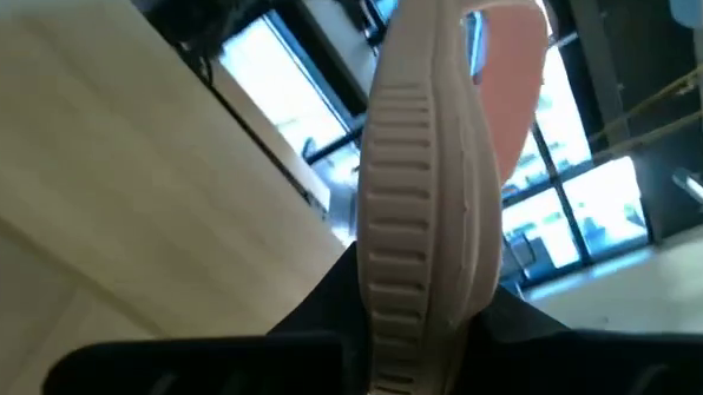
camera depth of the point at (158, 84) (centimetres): 26.3
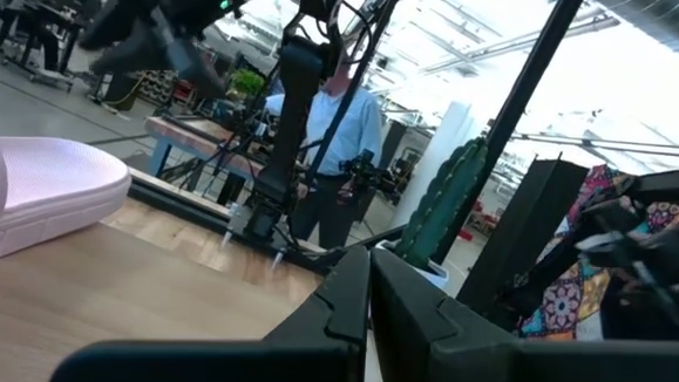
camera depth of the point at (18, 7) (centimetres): 414.4
